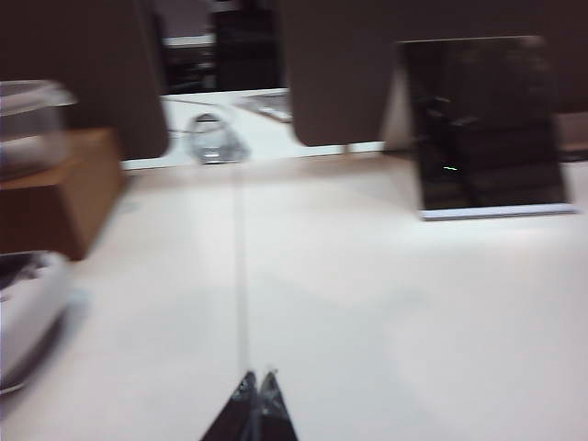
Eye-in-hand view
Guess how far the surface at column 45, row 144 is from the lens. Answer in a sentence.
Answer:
The range from the camera to the surface at column 45, row 144 is 47.1 centimetres.
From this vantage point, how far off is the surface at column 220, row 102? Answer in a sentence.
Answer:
Relative to the camera, the surface at column 220, row 102 sits at a depth of 120.7 centimetres.
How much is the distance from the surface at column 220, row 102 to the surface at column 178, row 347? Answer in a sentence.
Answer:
A string stretched from the surface at column 220, row 102 to the surface at column 178, row 347 would measure 98.4 centimetres.
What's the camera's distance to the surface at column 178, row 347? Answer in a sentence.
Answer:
The surface at column 178, row 347 sits 34.2 centimetres from the camera.
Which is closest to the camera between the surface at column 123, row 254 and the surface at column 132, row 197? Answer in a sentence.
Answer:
Depth-wise, of the surface at column 123, row 254 and the surface at column 132, row 197, the nearer is the surface at column 123, row 254.
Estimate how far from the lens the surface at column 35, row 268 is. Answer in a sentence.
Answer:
From the lens, the surface at column 35, row 268 is about 34.8 centimetres away.
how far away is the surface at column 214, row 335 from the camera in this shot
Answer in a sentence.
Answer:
The surface at column 214, row 335 appears at a camera distance of 35.3 centimetres.
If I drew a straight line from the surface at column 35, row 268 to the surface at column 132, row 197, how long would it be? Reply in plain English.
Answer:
Straight-line distance, the surface at column 35, row 268 to the surface at column 132, row 197: 28.3 centimetres.
